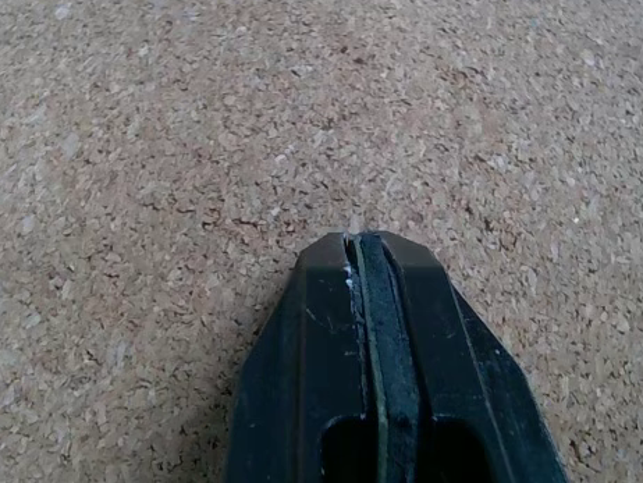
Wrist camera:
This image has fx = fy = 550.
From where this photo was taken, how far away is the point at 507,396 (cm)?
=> 6.4 cm.
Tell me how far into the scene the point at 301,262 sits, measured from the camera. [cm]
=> 8.4 cm.
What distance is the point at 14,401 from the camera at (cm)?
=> 9.3 cm.
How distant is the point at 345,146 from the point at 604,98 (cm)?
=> 6.1 cm.
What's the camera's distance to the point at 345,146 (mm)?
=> 115 mm.
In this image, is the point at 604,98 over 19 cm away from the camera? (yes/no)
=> No.
